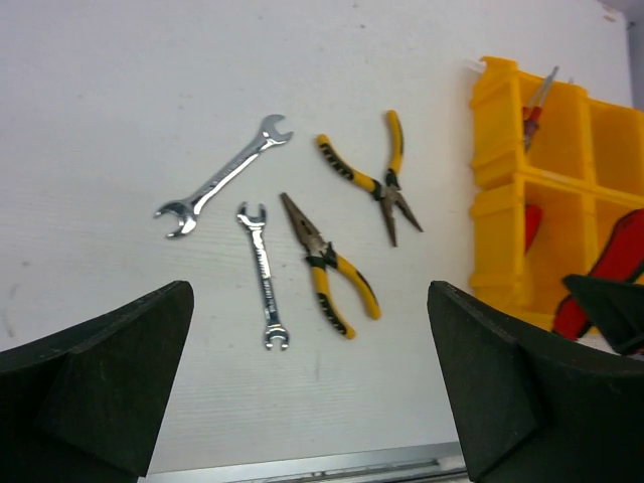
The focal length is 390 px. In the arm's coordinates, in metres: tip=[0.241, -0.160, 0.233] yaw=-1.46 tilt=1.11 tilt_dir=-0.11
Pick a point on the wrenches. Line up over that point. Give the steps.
Wrenches: at (223, 173)
Going straight down, the gripper lands at: (220, 306)
Offset right in the picture ≈ -0.002 m
Offset up in the picture ≈ 0.128 m
Picture right, in the arm's axes = (cos(yaw), sin(yaw)) = (cos(-1.46), sin(-1.46)) = (0.111, -0.994)
Picture up, in the arm's axes = (-sin(yaw), cos(yaw)) = (0.994, 0.111)
Move = offset right * picture right + offset up * picture up = -0.002 * (0.111, -0.994) + 0.128 * (0.994, 0.111) = (0.127, 0.016) m
Target = tip + move = (0.241, -0.160) + (0.127, 0.016) = (0.368, -0.144) m
Length of the move = sqrt(0.127^2 + 0.016^2) = 0.128 m
Already lined up (within 0.02 m)? 0.128 >= 0.02, so no
